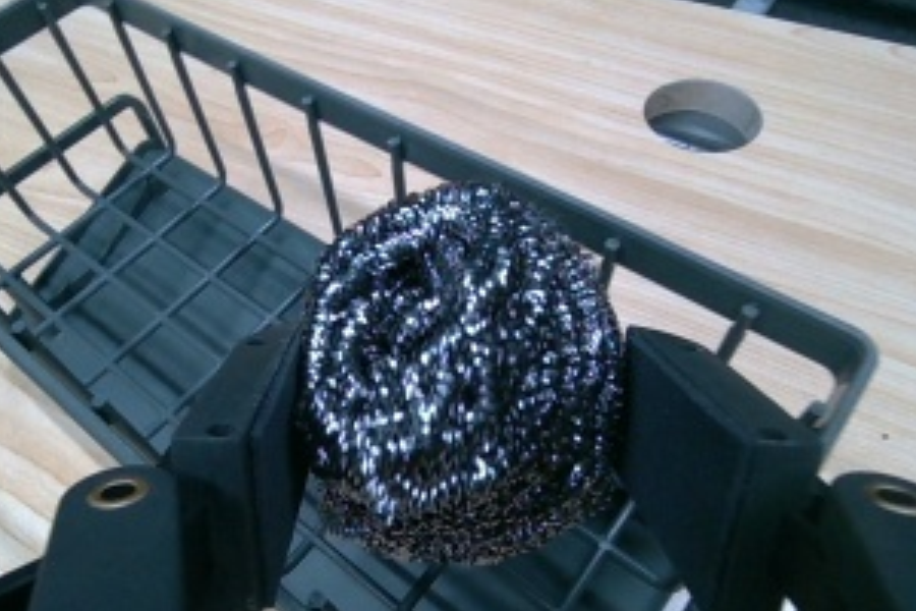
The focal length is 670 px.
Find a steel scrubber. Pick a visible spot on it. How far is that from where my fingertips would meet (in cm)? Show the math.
Where the fingertips would meet: pixel (463, 392), depth ≈ 11.2 cm
Steel scrubber: pixel (459, 392), depth ≈ 8.7 cm
Forward = object depth - fingertip depth = 8.7 - 11.2 = -2.5 cm
Right of the fingertips ≈ -0.3 cm
Down from the fingertips ≈ -0.2 cm
Straight-line distance = √(forward² + right² + down²) = √((-2.5)² + (-0.3)² + (-0.2)²) = 2.5 cm
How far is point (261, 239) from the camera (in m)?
0.215
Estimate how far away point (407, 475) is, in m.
0.086
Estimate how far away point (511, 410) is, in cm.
8.7
